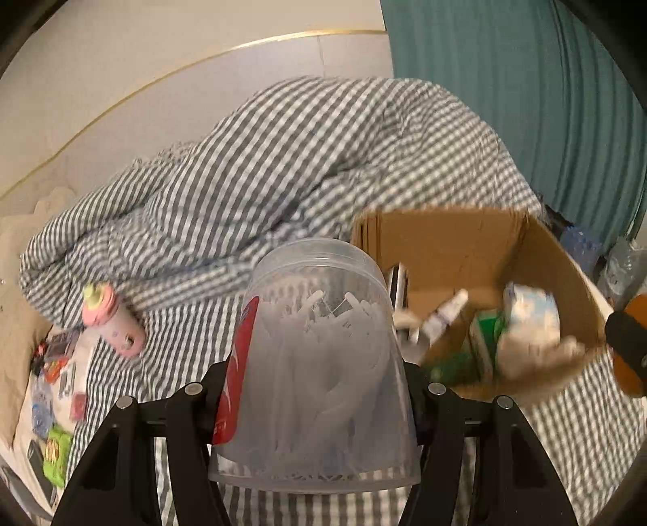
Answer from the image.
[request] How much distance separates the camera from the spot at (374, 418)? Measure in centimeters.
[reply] About 6.2 cm from the camera.
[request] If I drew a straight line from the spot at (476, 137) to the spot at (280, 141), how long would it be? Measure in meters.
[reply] Straight line: 0.366 m.
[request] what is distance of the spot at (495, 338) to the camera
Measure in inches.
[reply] Somewhere near 8.2 in.
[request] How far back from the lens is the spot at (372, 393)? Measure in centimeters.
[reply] 6.7 cm, roughly.
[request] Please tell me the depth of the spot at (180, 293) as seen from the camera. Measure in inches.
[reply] Around 17.1 in.
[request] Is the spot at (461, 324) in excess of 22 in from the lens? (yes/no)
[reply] No
